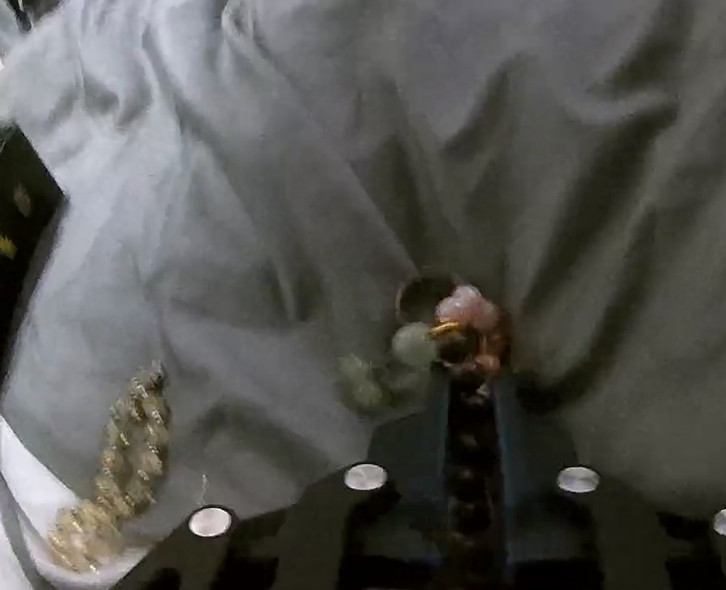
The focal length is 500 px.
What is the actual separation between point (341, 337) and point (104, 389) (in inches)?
3.74

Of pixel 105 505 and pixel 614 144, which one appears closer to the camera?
pixel 614 144

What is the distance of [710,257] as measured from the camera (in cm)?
8.1

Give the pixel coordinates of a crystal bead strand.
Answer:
[125, 468]

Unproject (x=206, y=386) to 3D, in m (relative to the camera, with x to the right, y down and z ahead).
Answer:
(-0.049, 0.028, 0.150)

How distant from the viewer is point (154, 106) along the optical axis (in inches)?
10.04

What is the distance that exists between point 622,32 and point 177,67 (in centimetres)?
20.8

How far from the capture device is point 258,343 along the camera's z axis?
15.1 centimetres

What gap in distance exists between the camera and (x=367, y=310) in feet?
0.459

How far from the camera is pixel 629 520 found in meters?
0.062

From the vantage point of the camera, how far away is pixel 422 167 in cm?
14.3

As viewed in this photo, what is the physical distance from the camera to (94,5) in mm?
306

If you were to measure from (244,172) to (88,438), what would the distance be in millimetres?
110

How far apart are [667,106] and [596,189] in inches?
1.26

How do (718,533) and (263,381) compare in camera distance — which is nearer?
(718,533)

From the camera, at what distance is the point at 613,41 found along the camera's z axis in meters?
0.125

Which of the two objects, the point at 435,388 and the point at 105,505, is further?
the point at 105,505

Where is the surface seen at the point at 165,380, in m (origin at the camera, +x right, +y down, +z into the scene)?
(-0.067, 0.028, 0.157)
